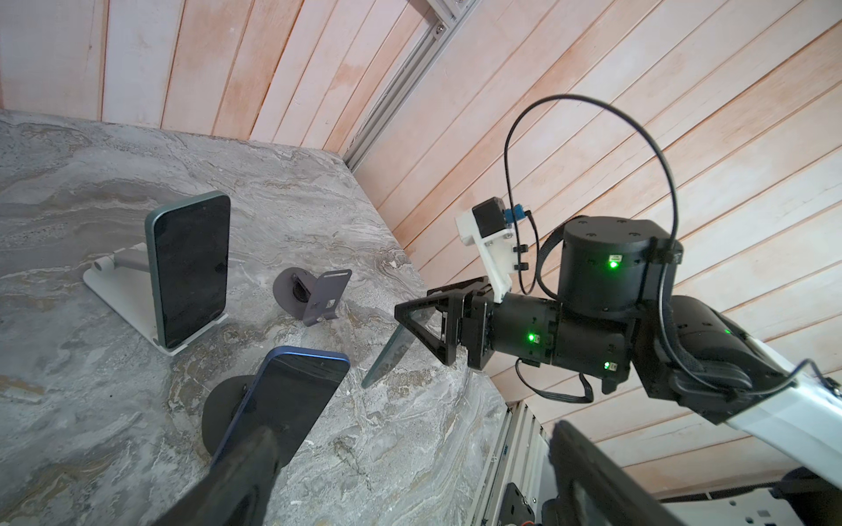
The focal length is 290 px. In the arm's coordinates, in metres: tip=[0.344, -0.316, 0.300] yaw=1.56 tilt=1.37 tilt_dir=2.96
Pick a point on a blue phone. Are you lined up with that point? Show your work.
Blue phone: pixel (292, 400)
Going straight down, the gripper lands: below the picture
Error right in the picture ~ 0.014 m
Error up in the picture ~ 0.084 m
Picture right, in the arm's axes = (cos(yaw), sin(yaw)) = (cos(1.56), sin(1.56)) = (0.011, 1.000)
Picture up, in the arm's axes = (-sin(yaw), cos(yaw)) = (-1.000, 0.011)
Move = error right * picture right + error up * picture up = 0.014 * (0.011, 1.000) + 0.084 * (-1.000, 0.011) = (-0.084, 0.015) m
Target = tip + move = (0.344, -0.316) + (-0.084, 0.015) = (0.260, -0.301) m
Distance to move = sqrt((-0.084)**2 + 0.015**2) = 0.085 m
Lined up (within 0.02 m)? 0.085 >= 0.02, so no
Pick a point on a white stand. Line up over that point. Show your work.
White stand: pixel (114, 273)
Going straight down, the gripper lands: below the picture
Error right in the picture ~ -0.168 m
Error up in the picture ~ 0.190 m
Picture right, in the arm's axes = (cos(yaw), sin(yaw)) = (cos(1.56), sin(1.56)) = (0.011, 1.000)
Picture up, in the arm's axes = (-sin(yaw), cos(yaw)) = (-1.000, 0.011)
Move = error right * picture right + error up * picture up = -0.168 * (0.011, 1.000) + 0.190 * (-1.000, 0.011) = (-0.192, -0.166) m
Target = tip + move = (0.344, -0.316) + (-0.192, -0.166) = (0.152, -0.482) m
Distance to move = sqrt((-0.192)**2 + (-0.166)**2) = 0.254 m
Lined up to begin with (within 0.02 m)? 0.254 >= 0.02, so no
